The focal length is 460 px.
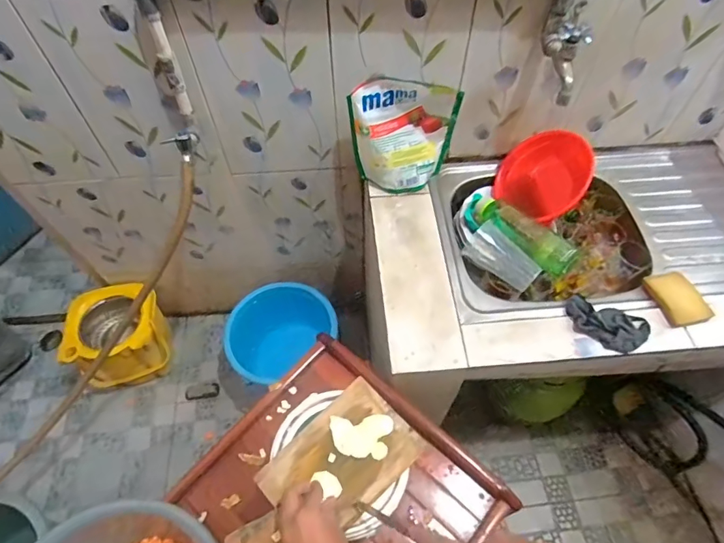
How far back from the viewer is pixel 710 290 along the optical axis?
851mm

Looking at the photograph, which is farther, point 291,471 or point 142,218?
point 142,218

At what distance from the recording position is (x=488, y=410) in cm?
152.2

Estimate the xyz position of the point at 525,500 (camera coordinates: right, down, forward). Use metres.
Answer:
(0.459, 0.643, 1.281)

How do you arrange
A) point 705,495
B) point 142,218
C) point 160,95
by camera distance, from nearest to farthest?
point 160,95 < point 142,218 < point 705,495

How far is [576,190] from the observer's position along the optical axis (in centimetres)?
95.6

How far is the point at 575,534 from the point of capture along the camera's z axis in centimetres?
123.8

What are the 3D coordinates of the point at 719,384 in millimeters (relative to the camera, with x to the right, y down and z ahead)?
(880, 277, 1126)

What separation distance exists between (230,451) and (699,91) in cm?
116.7

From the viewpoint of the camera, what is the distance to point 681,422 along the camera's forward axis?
1.249m

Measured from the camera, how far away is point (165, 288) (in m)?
1.464

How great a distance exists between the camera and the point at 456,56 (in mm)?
833

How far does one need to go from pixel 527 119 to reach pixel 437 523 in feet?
2.655

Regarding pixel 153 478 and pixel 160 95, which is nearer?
pixel 160 95

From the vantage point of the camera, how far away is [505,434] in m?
1.505

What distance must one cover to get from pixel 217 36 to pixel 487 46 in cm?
47.1

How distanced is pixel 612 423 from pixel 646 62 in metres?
1.056

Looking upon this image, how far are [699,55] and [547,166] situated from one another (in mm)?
327

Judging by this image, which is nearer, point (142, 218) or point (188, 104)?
point (188, 104)

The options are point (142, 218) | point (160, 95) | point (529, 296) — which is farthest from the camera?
point (142, 218)

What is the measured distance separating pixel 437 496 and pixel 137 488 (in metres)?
1.026

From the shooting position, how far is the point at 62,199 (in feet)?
3.607

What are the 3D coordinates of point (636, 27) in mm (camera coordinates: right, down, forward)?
(484, -431, 806)
